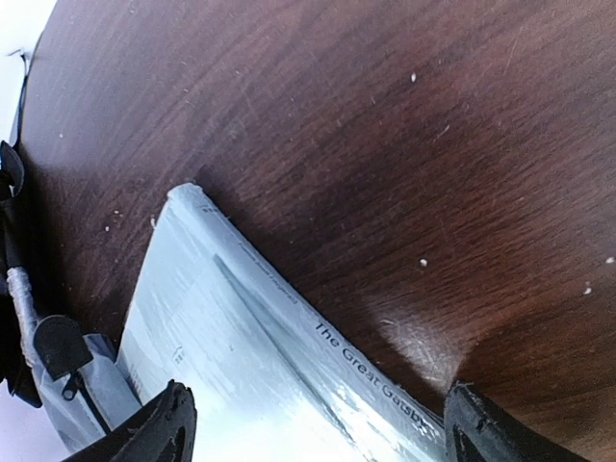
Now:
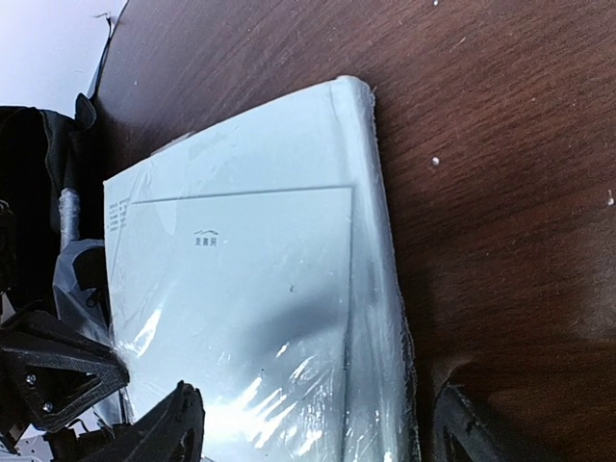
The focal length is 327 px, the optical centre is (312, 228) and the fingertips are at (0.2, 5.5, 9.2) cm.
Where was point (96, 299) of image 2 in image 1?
[75, 388]
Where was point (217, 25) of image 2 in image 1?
[146, 79]
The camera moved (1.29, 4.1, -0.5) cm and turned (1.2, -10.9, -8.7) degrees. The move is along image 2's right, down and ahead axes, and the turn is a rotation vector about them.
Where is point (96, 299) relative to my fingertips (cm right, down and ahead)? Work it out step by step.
Same point in image 1: (75, 388)
Lens distortion: too large to triangulate
Depth by eye ≈ 20.1 cm
Right of the camera ≈ -15.9 cm
Down from the camera ≈ 5.2 cm
Offset = (right, down, depth) − fingertips = (-15.9, 5.2, 20.1) − (0.2, 5.5, 9.2) = (-16.1, -0.3, 10.9) cm
Between the fingers? no
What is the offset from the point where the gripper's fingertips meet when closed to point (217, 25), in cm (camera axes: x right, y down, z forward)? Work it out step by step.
Same point in image 1: (146, 79)
Lens distortion: too large to triangulate
Depth by eye ≈ 19.0 cm
Right of the camera ≈ -6.6 cm
Down from the camera ≈ -14.1 cm
Offset = (right, down, depth) − fingertips = (-6.6, -14.1, 19.0) − (0.2, 5.5, 9.2) = (-6.8, -19.6, 9.8) cm
Between the fingers? no
